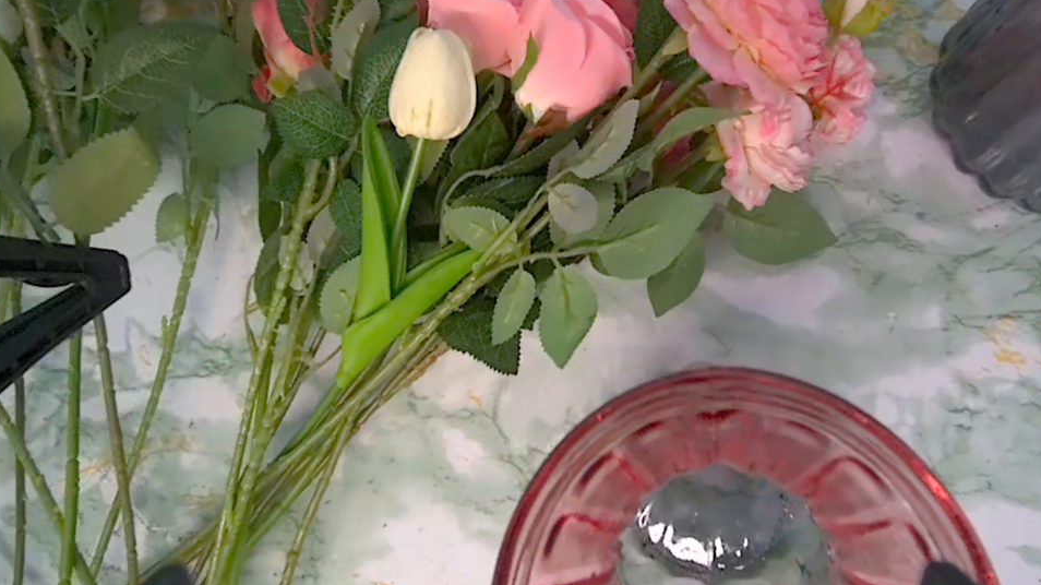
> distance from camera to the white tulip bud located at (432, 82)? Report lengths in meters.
approximately 0.300 meters
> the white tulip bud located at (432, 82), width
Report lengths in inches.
approximately 1.3 inches
